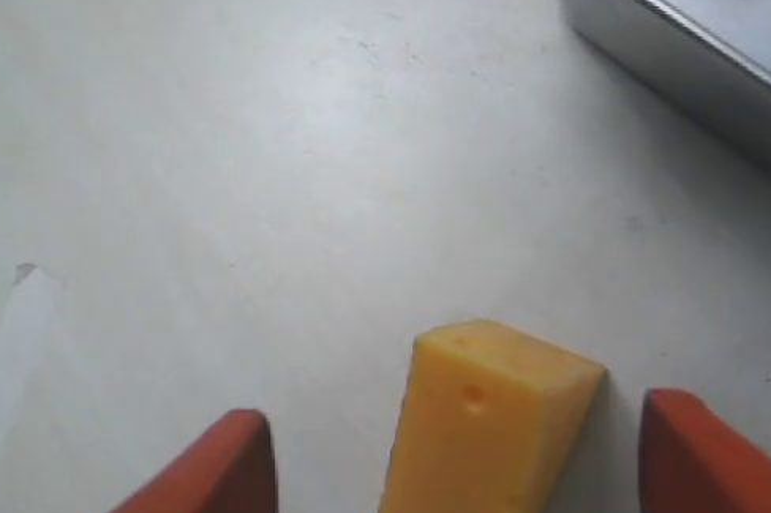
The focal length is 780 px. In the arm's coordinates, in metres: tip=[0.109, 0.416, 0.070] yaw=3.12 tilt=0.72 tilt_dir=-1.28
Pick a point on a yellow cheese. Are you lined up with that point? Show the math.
Yellow cheese: at (479, 488)
Going straight down, the gripper lands at: (505, 478)
Gap right in the image ~ -0.006 m
Gap up in the image ~ -0.002 m
Image right, in the arm's axes = (cos(yaw), sin(yaw)) = (cos(3.12), sin(3.12)) = (-1.000, 0.022)
Image up, in the arm's axes = (-sin(yaw), cos(yaw)) = (-0.022, -1.000)
Move = gap right * image right + gap up * image up = -0.006 * (-1.000, 0.022) + (-0.002) * (-0.022, -1.000) = (0.006, 0.002) m
Target = tip + move = (0.109, 0.416) + (0.006, 0.002) = (0.115, 0.418) m
Length of the move = sqrt(0.006**2 + 0.002**2) = 0.006 m
Lined up (within 0.02 m)? 0.006 < 0.02, so yes
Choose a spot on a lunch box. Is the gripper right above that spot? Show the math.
Lunch box: at (708, 54)
Going straight down, the gripper lands at: (505, 478)
Gap right in the image ~ 0.045 m
Gap up in the image ~ 0.083 m
Image right, in the arm's axes = (cos(yaw), sin(yaw)) = (cos(3.12), sin(3.12)) = (-1.000, 0.022)
Image up, in the arm's axes = (-sin(yaw), cos(yaw)) = (-0.022, -1.000)
Move = gap right * image right + gap up * image up = 0.045 * (-1.000, 0.022) + 0.083 * (-0.022, -1.000) = (-0.047, -0.082) m
Target = tip + move = (0.109, 0.416) + (-0.047, -0.082) = (0.062, 0.334) m
Length of the move = sqrt((-0.047)**2 + (-0.082)**2) = 0.095 m
Lined up (within 0.02 m)? 0.095 >= 0.02, so no
